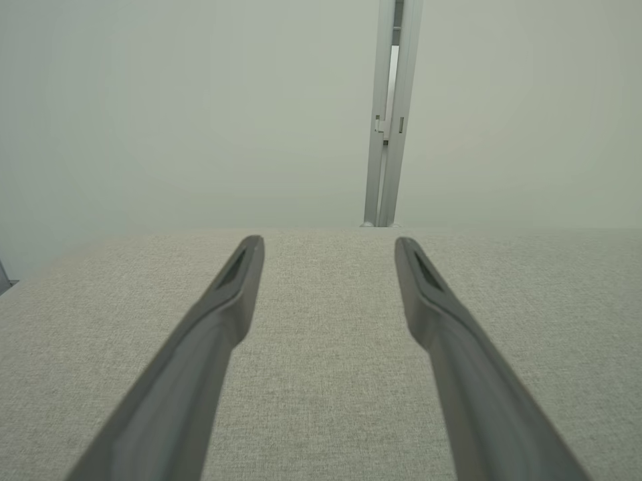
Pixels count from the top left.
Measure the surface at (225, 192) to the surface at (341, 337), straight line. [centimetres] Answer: It comes to 59.5 centimetres.
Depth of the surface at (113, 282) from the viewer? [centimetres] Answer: That's 37.1 centimetres.
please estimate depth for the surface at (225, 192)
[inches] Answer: 31.2 inches or so.
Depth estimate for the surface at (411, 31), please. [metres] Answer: It's about 0.639 metres away.
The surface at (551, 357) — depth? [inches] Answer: Its depth is about 10.9 inches.
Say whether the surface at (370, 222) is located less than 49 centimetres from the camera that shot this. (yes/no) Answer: no
